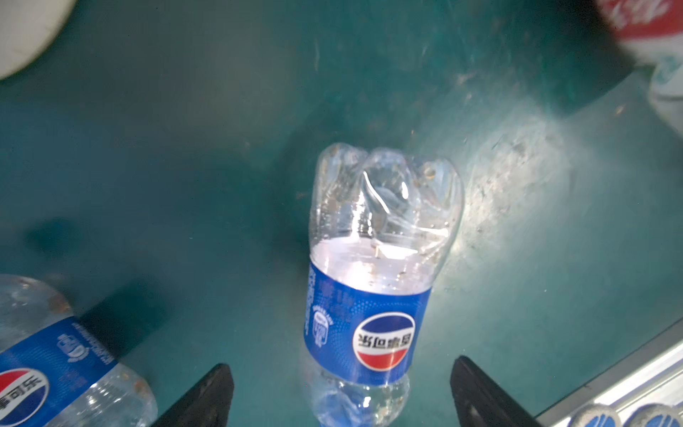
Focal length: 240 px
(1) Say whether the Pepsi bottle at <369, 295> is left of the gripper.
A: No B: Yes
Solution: A
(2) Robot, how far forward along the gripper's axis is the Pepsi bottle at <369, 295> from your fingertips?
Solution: 0.007 m
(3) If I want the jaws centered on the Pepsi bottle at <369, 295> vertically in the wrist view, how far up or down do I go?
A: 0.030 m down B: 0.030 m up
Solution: B
